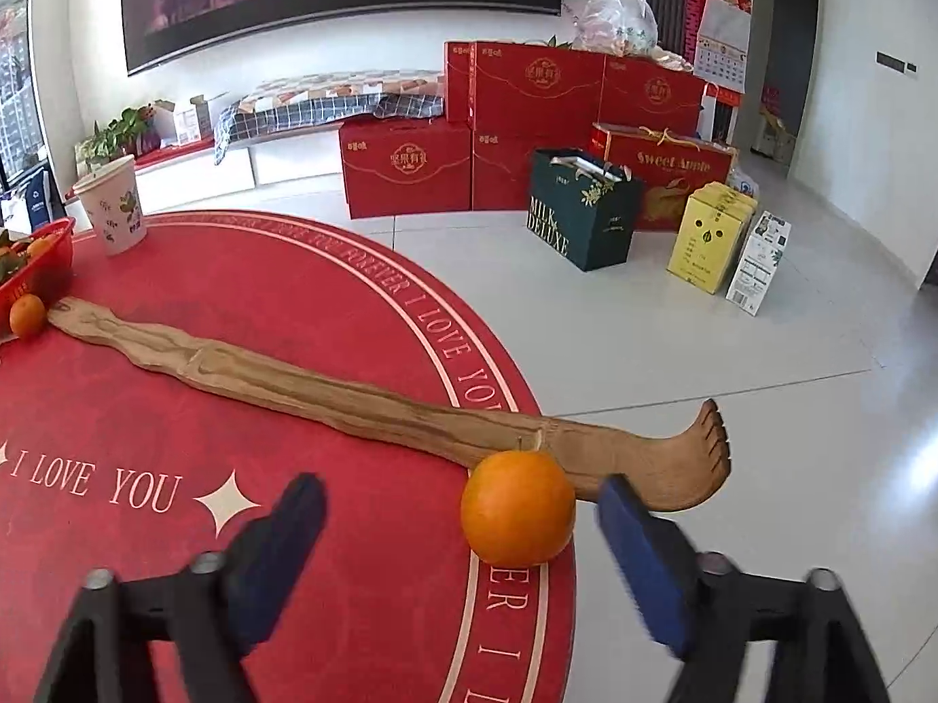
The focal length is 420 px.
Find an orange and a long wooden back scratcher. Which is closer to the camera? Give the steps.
Orange: pixel (518, 503), depth ≈ 10.8 cm
Long wooden back scratcher: pixel (677, 473), depth ≈ 13.5 cm
Compare the depths: 10.8 < 13.5
Answer: orange
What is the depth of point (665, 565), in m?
0.070
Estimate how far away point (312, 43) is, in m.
1.269
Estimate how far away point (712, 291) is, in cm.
101.2
